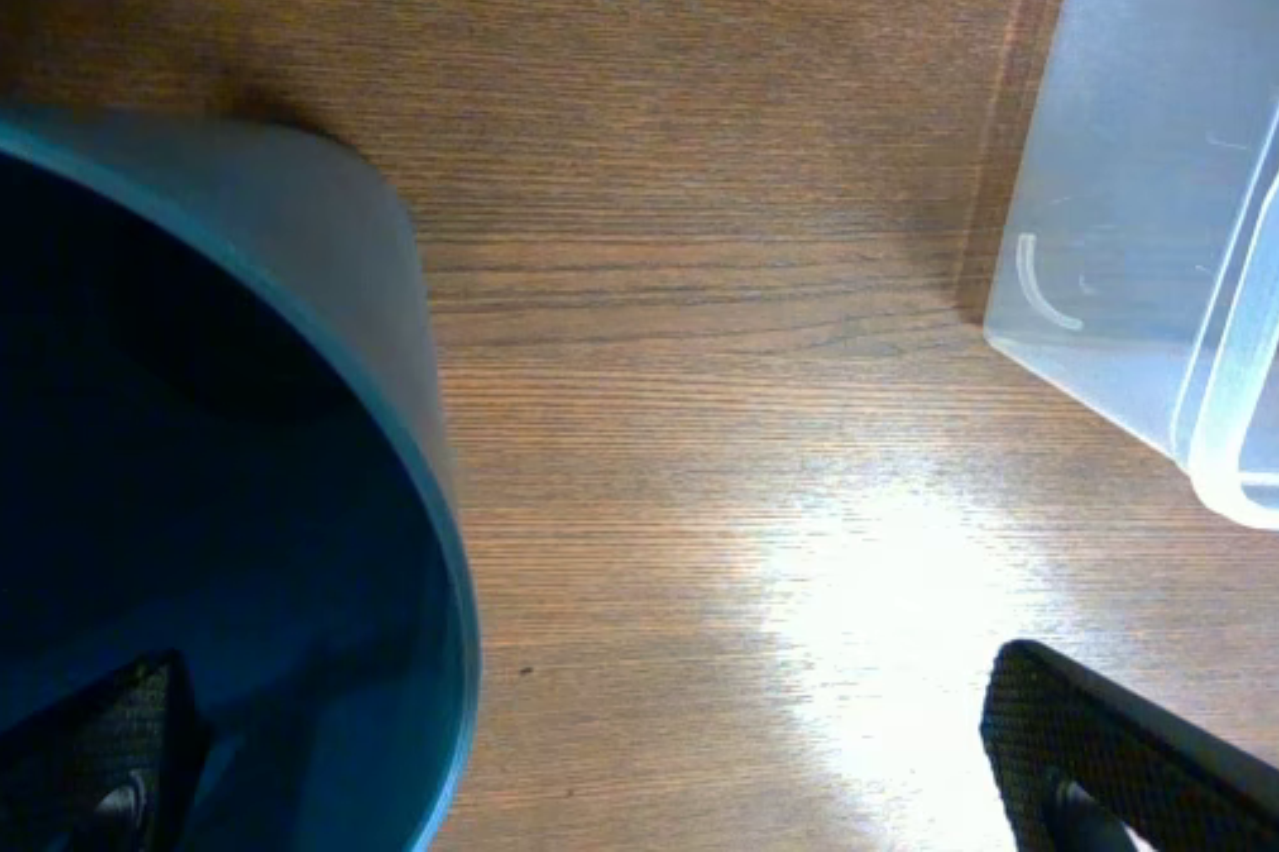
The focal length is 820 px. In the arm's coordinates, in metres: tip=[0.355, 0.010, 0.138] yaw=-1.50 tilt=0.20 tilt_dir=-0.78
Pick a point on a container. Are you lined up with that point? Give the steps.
Container: pixel (1201, 307)
Where the gripper would land: (519, 350)
Gap right in the picture ≈ 0.130 m
Gap up in the picture ≈ 0.029 m
Picture right, in the arm's axes = (cos(yaw), sin(yaw)) = (cos(-1.50), sin(-1.50)) = (0.071, -0.997)
Picture up, in the arm's axes = (-sin(yaw), cos(yaw)) = (0.997, 0.071)
Move = gap right · picture right + gap up · picture up = 0.130 · (0.071, -0.997) + 0.029 · (0.997, 0.071) = (0.038, -0.128) m
Target = tip + move = (0.355, 0.010) + (0.038, -0.128) = (0.393, -0.118) m
Length of the move = √(0.038² + (-0.128)²) = 0.134 m
Lined up (within 0.02 m)? 0.134 ≥ 0.02, so no
